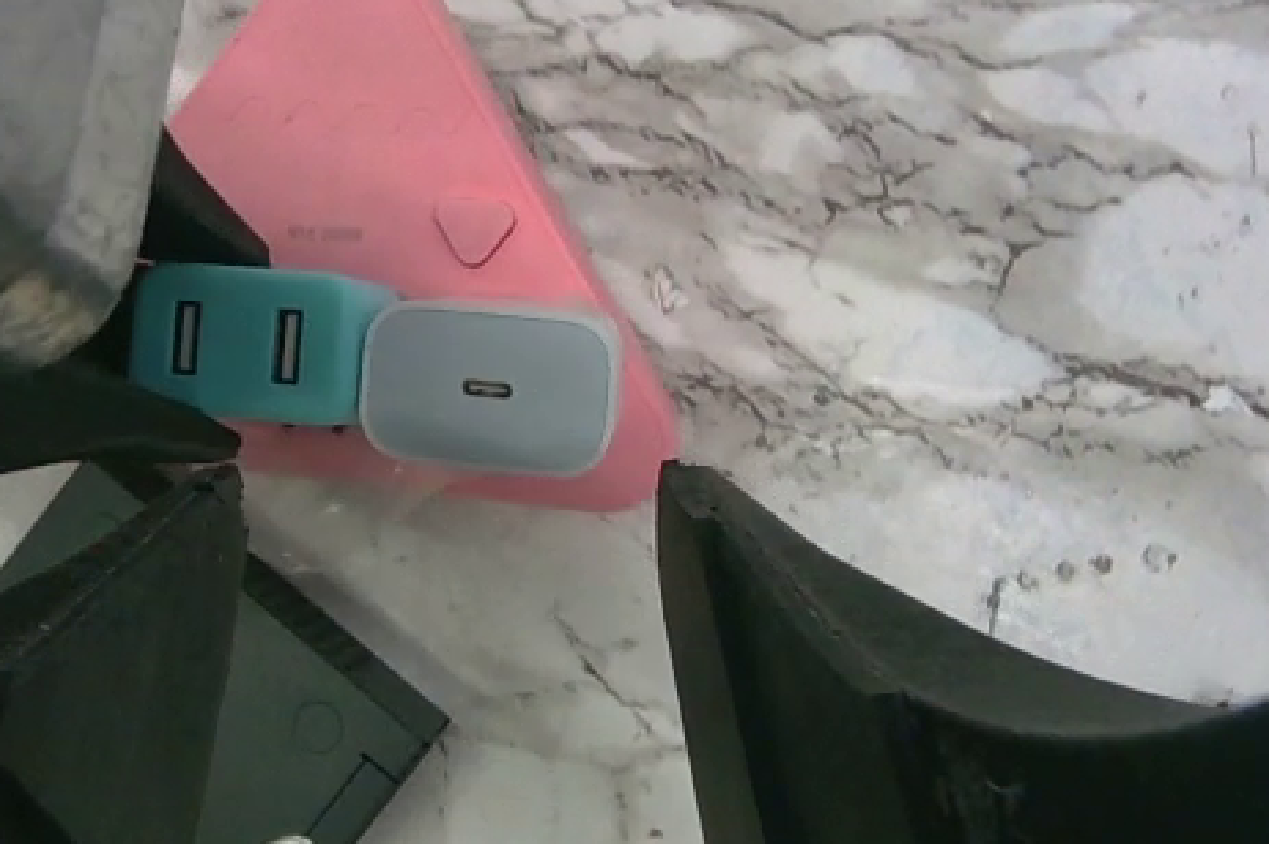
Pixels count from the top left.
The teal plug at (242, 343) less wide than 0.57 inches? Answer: No
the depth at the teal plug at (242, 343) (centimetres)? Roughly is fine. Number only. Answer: 18
